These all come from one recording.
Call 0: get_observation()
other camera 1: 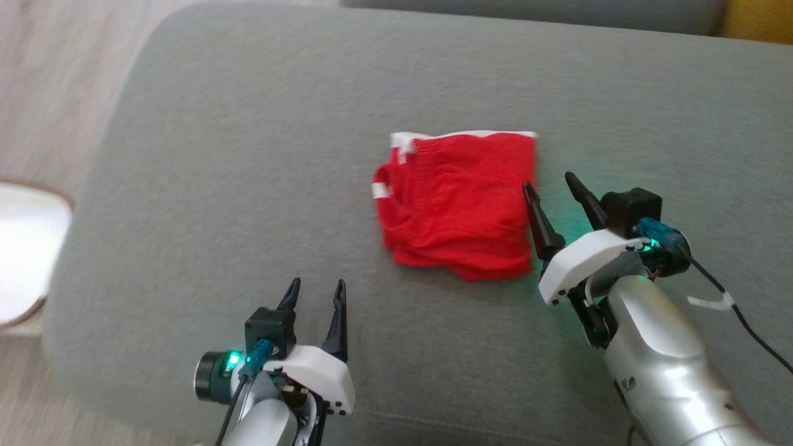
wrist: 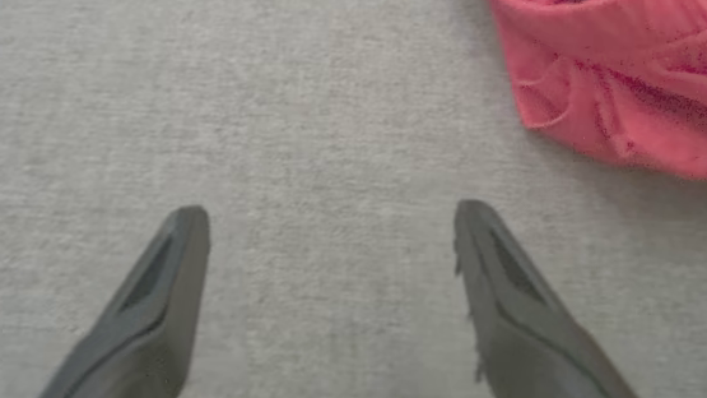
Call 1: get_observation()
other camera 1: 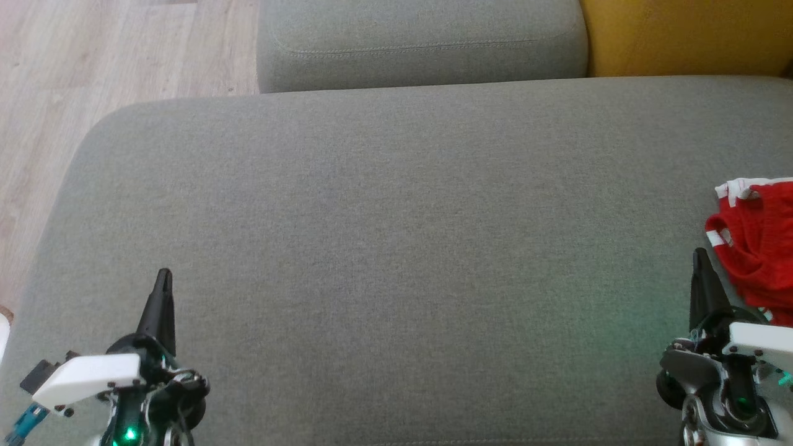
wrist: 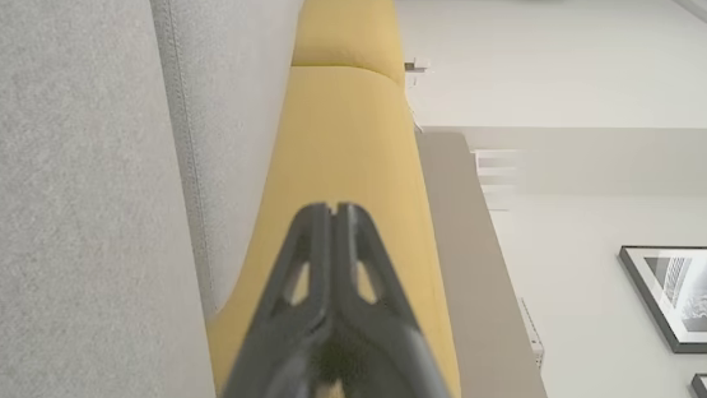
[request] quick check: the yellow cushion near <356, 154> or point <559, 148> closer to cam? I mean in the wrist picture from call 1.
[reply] yellow cushion near <356, 154>
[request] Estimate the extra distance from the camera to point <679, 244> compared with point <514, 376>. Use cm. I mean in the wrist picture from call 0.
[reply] 7.3
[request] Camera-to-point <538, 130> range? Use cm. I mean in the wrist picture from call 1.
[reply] 215.4
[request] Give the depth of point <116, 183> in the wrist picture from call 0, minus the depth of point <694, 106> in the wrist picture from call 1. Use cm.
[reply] -213.0
